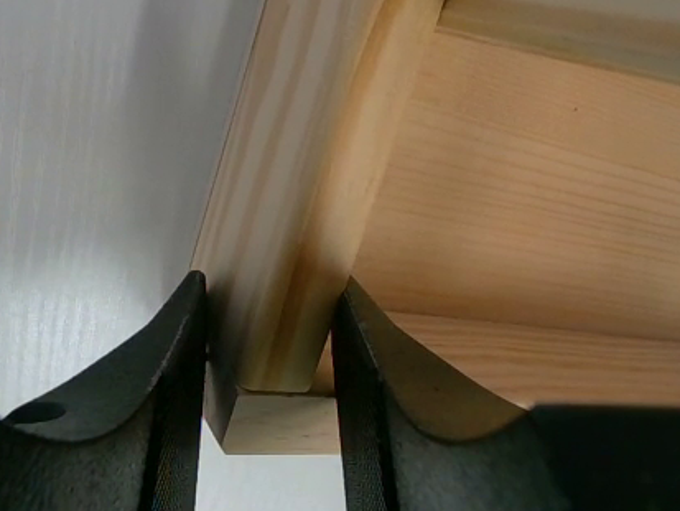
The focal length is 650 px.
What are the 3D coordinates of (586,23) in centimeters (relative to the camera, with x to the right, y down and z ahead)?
(3.6, -3.4, 9.5)

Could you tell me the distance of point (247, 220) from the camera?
5.27 inches

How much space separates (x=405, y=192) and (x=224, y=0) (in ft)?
0.24

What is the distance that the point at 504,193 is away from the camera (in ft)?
0.65

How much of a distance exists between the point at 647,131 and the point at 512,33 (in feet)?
0.42

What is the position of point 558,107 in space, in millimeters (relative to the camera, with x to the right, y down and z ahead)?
(65, -44, 194)

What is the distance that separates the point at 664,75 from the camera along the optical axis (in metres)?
0.09

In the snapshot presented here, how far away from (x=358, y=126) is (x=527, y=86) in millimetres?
90

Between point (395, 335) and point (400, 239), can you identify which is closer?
point (395, 335)

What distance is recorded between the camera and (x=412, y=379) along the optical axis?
85 mm

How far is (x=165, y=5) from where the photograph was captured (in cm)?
14.1

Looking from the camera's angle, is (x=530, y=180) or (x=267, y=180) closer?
(x=267, y=180)

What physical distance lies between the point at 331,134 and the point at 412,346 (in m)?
0.04

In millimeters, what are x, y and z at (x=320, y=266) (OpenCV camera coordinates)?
(-4, 2, 123)

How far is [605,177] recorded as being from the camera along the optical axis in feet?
0.70

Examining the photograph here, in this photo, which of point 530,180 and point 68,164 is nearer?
point 68,164

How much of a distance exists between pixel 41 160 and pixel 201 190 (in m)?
0.04

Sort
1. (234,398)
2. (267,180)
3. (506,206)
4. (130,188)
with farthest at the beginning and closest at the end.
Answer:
(506,206)
(130,188)
(267,180)
(234,398)

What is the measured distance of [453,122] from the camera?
0.18 metres

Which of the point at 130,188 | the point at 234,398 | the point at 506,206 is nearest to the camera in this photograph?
the point at 234,398

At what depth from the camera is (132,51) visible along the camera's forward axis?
0.467ft

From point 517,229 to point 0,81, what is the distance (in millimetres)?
152

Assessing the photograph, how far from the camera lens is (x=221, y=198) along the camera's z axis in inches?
5.87
